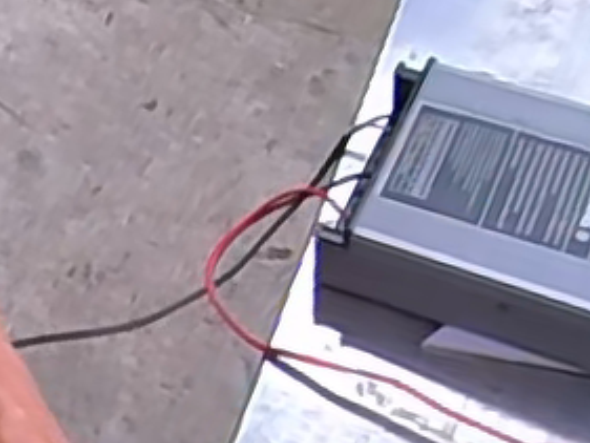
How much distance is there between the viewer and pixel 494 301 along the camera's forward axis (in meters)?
0.508

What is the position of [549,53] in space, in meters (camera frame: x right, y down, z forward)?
(0.132, -0.087, 0.636)

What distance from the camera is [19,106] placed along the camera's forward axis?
5.188 feet

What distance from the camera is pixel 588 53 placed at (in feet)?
2.066

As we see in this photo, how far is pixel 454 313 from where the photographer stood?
0.524 meters

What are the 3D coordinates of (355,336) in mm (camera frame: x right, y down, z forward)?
(27, 52, 542)

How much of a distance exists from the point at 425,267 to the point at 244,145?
1072 mm

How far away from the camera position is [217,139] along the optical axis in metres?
1.570

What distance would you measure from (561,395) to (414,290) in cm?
7.8

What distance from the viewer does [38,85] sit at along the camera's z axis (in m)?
1.611

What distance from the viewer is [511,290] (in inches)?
19.69

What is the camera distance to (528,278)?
0.497 metres

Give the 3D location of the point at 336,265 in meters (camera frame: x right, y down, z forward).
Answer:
(0.018, 0.019, 0.526)

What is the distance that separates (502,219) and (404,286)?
2.00 inches

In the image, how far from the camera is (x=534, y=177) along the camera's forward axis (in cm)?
53.3

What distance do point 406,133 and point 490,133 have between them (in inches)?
1.47
